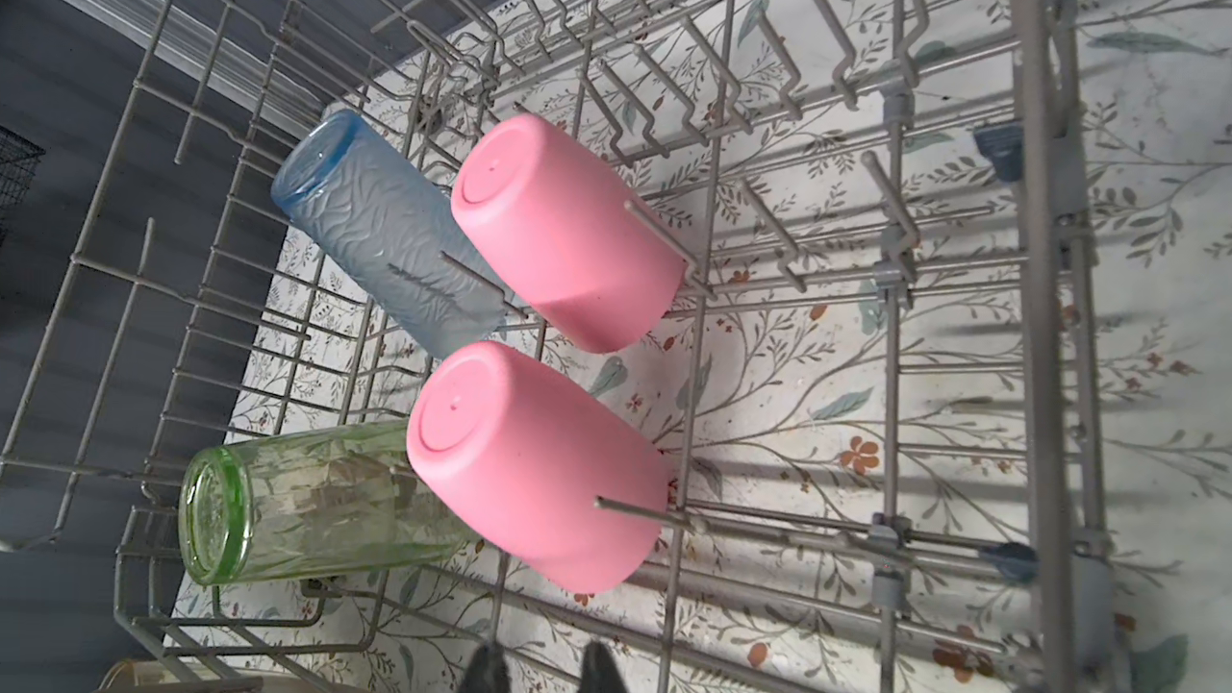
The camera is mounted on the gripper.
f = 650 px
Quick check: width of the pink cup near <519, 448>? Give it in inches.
2.6 in

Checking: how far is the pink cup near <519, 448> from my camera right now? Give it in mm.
244 mm

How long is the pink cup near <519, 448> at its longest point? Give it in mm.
118 mm

